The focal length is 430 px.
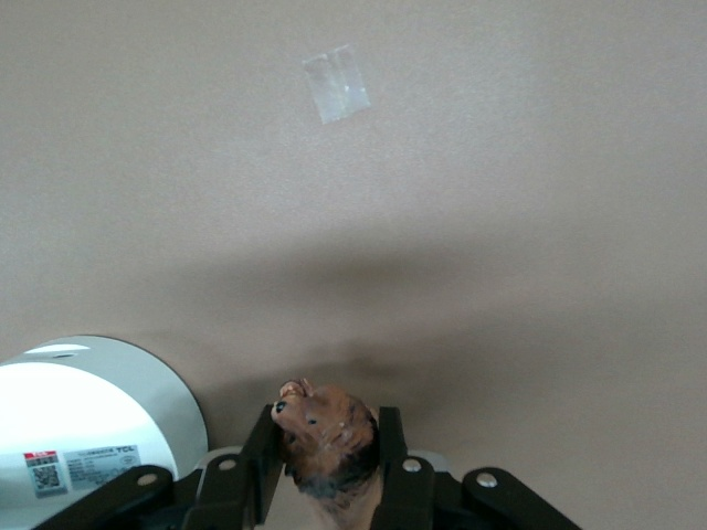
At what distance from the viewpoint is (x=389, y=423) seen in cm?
14.5

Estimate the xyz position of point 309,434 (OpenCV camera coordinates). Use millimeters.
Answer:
(-16, 55, 143)

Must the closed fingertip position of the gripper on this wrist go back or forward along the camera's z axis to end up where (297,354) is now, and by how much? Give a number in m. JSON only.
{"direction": "forward", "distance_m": 0.054}

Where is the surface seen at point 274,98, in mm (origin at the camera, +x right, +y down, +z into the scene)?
(-38, -80, 199)

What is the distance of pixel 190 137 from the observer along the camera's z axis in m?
0.201

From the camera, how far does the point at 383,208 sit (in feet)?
0.679

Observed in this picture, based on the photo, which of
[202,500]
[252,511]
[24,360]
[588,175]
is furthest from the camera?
[588,175]

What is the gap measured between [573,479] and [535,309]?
3.89 inches

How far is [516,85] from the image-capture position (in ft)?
0.651

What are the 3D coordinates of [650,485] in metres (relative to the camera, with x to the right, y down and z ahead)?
(0.159, 0.117, 0.231)

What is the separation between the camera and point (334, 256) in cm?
21.0

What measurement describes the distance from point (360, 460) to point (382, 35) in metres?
0.179

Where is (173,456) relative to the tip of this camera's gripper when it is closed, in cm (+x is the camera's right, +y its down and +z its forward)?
(-7.2, 2.2, 2.7)

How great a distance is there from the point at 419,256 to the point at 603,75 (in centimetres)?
12.0

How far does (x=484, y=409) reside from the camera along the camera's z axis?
8.79 inches

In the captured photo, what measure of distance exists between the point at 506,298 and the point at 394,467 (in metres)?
0.124

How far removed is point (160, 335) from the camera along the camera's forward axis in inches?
8.52

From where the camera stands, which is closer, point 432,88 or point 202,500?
point 202,500

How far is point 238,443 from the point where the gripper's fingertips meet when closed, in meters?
0.086

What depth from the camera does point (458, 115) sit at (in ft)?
0.657

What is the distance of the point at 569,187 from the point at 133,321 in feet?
0.741

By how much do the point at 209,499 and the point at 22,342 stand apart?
7.13 inches

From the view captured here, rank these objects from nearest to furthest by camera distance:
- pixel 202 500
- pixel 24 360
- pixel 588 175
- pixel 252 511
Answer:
pixel 202 500 → pixel 252 511 → pixel 24 360 → pixel 588 175

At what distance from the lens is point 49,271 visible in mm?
211

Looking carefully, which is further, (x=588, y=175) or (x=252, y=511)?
(x=588, y=175)

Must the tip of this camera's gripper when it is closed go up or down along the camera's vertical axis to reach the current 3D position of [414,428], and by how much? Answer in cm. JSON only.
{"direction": "down", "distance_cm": 2.2}
